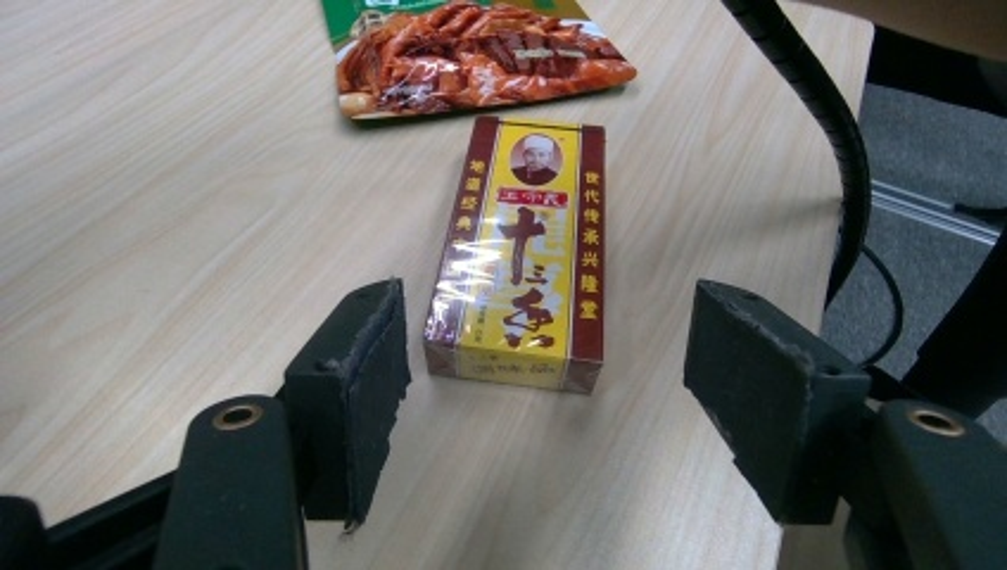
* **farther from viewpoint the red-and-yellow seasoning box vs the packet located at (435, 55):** The packet
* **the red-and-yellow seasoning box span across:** 6 centimetres
